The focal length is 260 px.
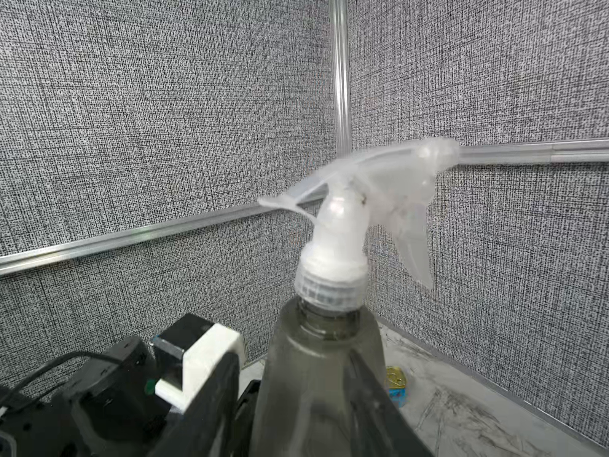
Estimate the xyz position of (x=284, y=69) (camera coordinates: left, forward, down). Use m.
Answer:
(0.056, 0.677, -0.399)

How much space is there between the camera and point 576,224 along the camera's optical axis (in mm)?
445

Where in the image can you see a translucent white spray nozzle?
[362, 206]

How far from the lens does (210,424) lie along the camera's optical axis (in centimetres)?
6.4

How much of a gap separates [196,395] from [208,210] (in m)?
0.591

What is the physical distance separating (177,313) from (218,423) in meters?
0.630

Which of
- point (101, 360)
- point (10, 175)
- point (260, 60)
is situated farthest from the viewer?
point (260, 60)

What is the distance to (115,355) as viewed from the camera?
202 millimetres

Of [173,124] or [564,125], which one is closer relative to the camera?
[564,125]

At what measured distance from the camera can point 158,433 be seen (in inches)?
7.92

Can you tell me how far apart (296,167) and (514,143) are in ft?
1.581

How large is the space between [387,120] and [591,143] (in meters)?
0.380

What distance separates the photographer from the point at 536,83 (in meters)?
0.441

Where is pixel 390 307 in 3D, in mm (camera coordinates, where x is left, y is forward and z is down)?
(-264, 811, 227)

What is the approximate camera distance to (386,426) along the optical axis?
6.3cm

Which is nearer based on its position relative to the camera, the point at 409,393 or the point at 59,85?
the point at 59,85

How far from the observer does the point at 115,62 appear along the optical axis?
476mm

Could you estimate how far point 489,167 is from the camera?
52.5 centimetres
